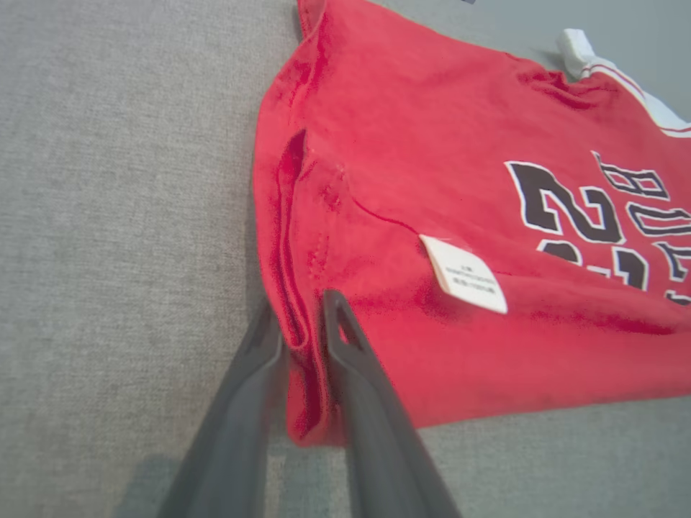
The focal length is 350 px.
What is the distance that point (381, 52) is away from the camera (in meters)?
0.208

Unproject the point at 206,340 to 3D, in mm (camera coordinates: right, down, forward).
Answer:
(-48, 28, 115)

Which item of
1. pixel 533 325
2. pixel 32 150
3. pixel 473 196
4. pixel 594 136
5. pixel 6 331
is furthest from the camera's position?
pixel 594 136

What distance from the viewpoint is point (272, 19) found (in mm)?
209

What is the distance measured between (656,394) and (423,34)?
0.246 m

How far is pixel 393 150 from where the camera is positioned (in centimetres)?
18.0

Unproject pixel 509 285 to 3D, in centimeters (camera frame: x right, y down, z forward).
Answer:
(7.0, 1.1, 15.6)

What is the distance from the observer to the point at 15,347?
0.306 ft

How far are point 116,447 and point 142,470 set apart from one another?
0.40 inches

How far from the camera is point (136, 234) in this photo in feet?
0.396

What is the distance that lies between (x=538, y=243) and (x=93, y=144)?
20.5cm

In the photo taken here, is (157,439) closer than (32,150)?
Yes

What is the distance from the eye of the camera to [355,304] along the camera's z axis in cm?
12.7

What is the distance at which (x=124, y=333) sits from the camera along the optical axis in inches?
4.19

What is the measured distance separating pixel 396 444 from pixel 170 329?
8.6 cm

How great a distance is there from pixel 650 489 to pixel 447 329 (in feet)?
0.457

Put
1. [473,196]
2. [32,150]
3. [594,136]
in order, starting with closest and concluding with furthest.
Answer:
[32,150] → [473,196] → [594,136]

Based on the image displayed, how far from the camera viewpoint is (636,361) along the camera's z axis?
6.92 inches

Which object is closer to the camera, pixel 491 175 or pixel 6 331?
pixel 6 331

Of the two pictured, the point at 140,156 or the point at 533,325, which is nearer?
the point at 140,156

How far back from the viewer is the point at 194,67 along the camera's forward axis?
0.547 ft

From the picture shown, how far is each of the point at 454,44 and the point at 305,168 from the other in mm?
182

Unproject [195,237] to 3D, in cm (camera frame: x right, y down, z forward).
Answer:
(-5.7, -0.8, 12.8)
